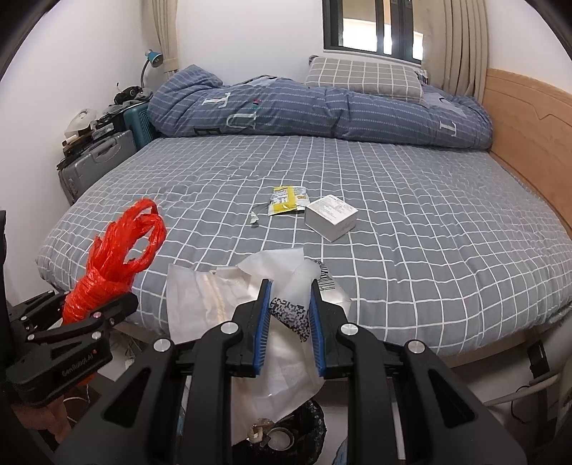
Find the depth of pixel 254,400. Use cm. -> 7.6 cm
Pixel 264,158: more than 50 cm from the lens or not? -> yes
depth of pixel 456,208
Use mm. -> 448 mm
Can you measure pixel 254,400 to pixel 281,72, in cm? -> 147.1 cm
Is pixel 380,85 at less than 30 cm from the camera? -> no
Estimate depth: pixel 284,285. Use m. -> 0.115 m
